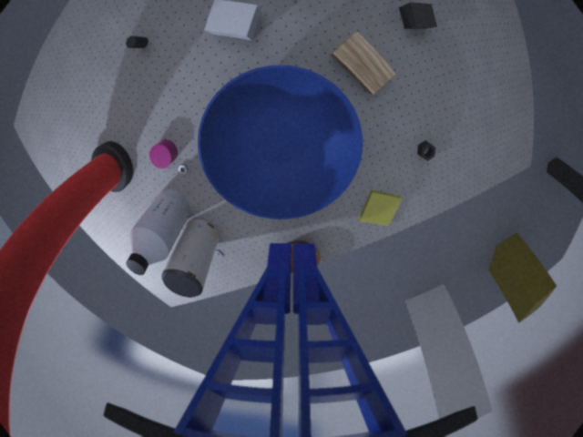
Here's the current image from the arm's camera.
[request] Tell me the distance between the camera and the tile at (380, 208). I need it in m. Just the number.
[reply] 0.341
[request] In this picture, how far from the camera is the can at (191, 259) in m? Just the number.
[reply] 0.288
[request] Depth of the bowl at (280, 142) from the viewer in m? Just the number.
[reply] 0.281
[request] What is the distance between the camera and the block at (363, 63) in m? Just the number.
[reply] 0.201
